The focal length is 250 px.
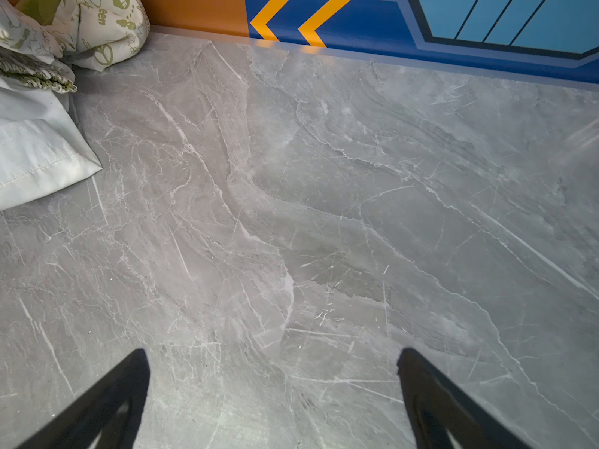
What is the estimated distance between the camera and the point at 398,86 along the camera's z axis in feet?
1.23

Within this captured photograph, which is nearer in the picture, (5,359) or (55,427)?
(55,427)

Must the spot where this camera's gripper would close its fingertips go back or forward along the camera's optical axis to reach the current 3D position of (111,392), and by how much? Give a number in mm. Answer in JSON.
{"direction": "back", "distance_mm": 25}

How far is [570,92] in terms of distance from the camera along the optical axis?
379 mm

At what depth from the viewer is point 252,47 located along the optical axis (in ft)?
1.29

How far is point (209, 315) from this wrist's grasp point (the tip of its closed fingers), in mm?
186

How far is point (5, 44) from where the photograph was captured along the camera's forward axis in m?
0.24

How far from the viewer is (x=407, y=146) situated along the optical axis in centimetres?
33.9

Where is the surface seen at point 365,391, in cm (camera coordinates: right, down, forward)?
(5.8, 14.3, 24.4)

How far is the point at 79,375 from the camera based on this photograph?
230 millimetres

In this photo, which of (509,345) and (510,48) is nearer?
(509,345)

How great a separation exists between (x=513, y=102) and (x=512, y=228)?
0.588ft

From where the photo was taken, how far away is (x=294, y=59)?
15.28 inches

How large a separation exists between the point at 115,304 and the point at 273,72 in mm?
359

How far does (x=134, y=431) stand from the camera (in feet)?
0.27

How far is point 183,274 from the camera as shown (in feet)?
0.88

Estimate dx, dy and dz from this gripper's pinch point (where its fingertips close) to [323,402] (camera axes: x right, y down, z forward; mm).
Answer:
(31, 104, 143)

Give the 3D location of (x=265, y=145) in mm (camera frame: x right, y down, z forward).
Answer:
(-47, -99, 331)

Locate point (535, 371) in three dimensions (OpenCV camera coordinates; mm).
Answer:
(212, 125, 258)

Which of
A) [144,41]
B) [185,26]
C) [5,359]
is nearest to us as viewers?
[5,359]

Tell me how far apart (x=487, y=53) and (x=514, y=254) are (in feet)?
0.95

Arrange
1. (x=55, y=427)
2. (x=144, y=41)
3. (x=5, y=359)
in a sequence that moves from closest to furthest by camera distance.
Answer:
(x=55, y=427)
(x=5, y=359)
(x=144, y=41)

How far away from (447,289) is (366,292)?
82mm

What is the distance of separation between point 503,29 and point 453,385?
1.566ft

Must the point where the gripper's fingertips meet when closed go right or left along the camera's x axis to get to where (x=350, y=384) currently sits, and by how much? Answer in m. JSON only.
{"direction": "right", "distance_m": 0.057}

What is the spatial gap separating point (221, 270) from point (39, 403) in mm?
205

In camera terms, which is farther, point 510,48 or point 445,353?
point 510,48
